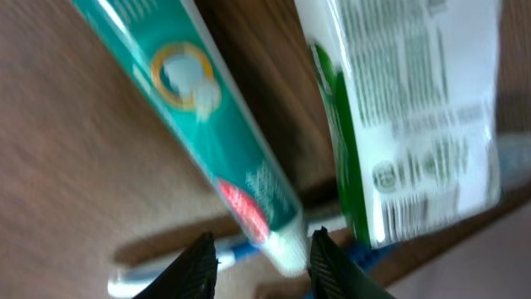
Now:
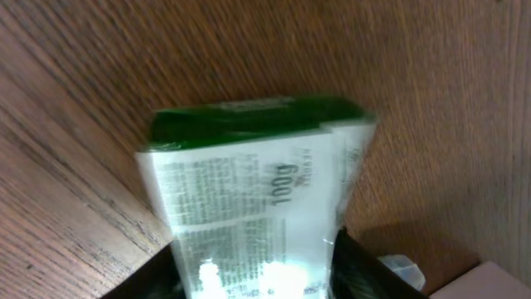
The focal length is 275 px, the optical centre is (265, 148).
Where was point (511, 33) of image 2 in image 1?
out of view
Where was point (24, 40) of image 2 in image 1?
out of view
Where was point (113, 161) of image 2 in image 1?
[260, 31]
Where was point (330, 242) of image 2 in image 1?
moved
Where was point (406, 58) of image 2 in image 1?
out of view
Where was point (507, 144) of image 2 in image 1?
out of view
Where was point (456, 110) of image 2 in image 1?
out of view
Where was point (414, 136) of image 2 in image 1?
out of view
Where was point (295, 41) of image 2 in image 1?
out of view
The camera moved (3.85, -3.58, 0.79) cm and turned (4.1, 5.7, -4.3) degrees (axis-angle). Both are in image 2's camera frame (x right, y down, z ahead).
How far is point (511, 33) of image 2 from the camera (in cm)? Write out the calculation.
Match in image 1: out of view, so can't triangulate
Estimated depth ≈ 11.5 cm
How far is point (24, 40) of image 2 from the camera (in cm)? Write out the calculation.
Match in image 1: out of view, so can't triangulate
Estimated depth ≈ 6.6 cm
